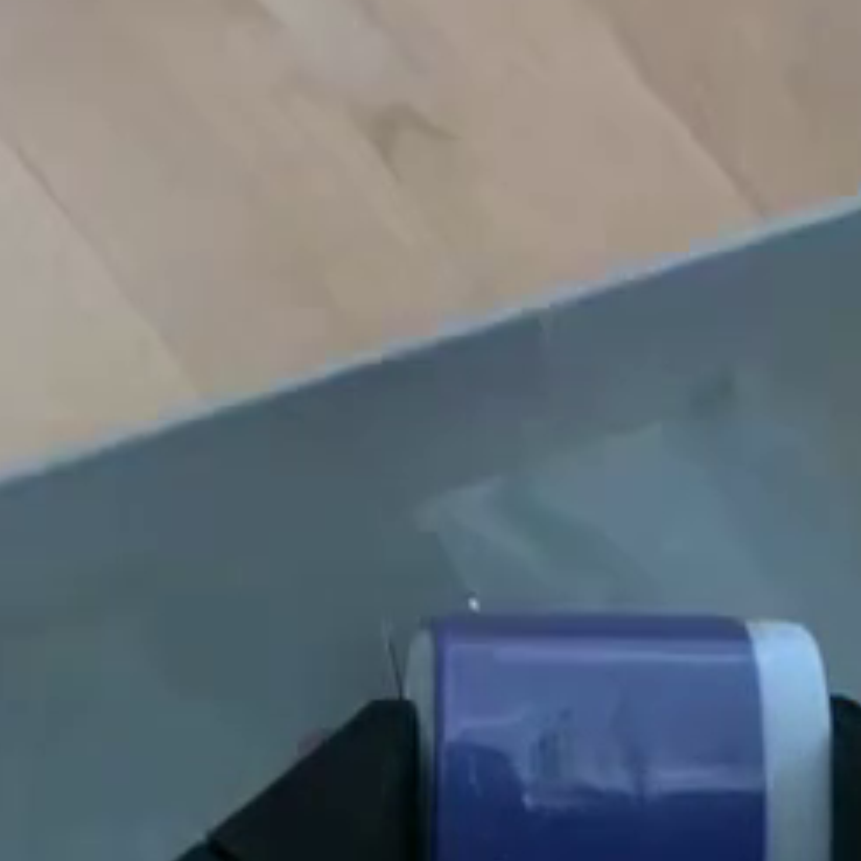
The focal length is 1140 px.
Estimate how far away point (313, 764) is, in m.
0.088
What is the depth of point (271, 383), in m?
0.185
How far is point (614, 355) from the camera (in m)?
0.191
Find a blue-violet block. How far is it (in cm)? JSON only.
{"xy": [596, 775], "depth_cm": 9.1}
